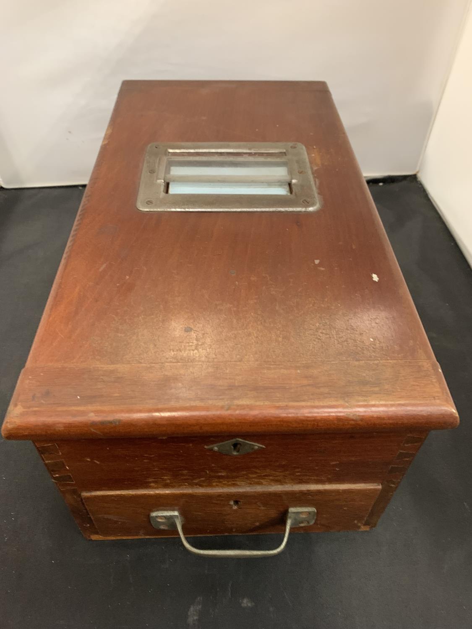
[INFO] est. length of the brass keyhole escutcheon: 35 mm
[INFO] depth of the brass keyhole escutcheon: 381 mm
